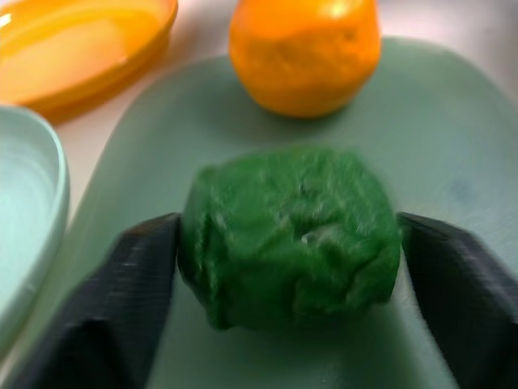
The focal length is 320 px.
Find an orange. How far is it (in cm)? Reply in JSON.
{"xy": [304, 56], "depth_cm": 12.8}
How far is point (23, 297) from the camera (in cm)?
12.2
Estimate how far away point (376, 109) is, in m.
0.155
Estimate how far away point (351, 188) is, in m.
0.083
